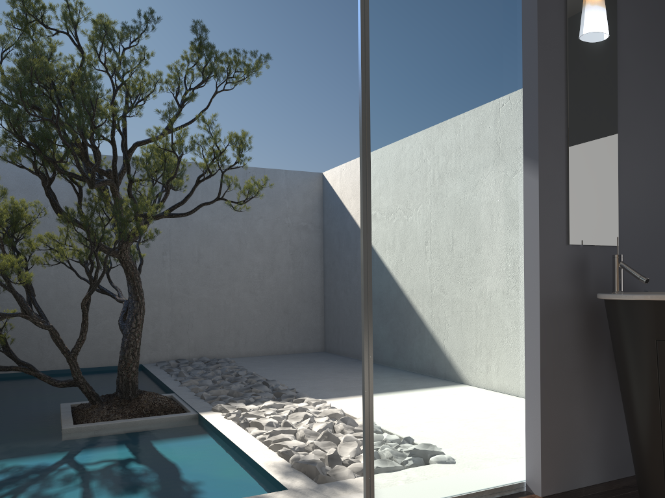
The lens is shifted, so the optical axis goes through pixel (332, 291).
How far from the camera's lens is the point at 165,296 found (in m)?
7.80

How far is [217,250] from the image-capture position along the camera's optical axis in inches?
319

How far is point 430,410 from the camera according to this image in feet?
8.53

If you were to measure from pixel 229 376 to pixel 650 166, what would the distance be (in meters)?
4.66

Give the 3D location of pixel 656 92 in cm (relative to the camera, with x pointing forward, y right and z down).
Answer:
(310, 175, -107)

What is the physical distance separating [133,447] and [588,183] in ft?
10.6

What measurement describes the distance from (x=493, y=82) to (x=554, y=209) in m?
0.68

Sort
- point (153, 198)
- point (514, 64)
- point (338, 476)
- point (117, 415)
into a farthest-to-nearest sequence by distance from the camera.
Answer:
point (153, 198)
point (117, 415)
point (338, 476)
point (514, 64)

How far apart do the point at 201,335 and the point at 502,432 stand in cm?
587

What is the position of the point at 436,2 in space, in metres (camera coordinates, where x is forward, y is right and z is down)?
(2.60, 0.47, -1.31)

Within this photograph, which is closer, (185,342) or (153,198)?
(153,198)

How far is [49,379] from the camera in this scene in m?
4.63

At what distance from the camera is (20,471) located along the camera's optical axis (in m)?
3.39

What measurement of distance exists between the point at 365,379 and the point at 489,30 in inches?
69.2

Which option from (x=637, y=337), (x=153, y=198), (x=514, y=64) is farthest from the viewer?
(x=153, y=198)

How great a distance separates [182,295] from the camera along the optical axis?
7.90 m

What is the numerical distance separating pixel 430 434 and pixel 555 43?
196cm

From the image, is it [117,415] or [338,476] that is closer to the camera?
[338,476]

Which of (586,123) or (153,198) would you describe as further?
(153,198)

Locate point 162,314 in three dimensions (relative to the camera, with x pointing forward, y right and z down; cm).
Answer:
(779, -230, 33)

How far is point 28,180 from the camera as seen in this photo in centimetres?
708

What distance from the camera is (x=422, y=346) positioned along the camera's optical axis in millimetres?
2579

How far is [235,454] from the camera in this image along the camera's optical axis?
3684 millimetres
